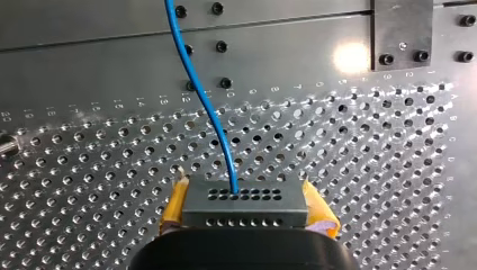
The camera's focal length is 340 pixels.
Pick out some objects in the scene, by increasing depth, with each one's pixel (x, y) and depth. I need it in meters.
dark metal plate: [23, 23]; 0.281 m
dark metal plate: [402, 29]; 0.289 m
black screw: [421, 55]; 0.290 m
black screw: [222, 46]; 0.291 m
black screw: [386, 59]; 0.292 m
silver metal bolt: [9, 145]; 0.295 m
black screw: [462, 56]; 0.298 m
black screw: [225, 82]; 0.300 m

